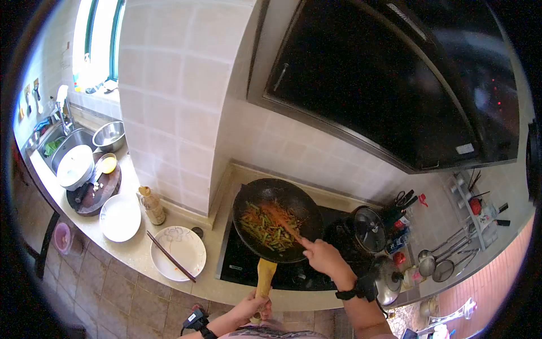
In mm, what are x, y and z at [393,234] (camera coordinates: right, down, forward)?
(640, 380, 719)

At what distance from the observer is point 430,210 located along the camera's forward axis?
2.330 feet

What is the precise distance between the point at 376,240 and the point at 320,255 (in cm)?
59.8

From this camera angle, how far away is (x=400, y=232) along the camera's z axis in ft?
2.352

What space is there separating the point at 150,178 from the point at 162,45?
0.447 m

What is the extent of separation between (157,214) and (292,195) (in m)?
0.517

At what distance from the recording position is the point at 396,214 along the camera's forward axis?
750mm

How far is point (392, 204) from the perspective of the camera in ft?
2.557

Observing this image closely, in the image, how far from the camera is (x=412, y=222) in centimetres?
72.1

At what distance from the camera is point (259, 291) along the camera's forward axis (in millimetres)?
343

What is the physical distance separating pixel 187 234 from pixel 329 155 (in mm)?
659

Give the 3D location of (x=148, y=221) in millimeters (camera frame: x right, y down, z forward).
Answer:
(-452, 207, 475)

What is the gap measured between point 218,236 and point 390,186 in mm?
879

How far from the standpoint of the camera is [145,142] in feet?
1.216

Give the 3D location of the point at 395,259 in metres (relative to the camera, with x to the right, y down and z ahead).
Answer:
(0.670, 0.528, 0.679)

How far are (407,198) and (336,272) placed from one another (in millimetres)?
743

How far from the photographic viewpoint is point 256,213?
1.954 feet

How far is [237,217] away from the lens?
0.568 m
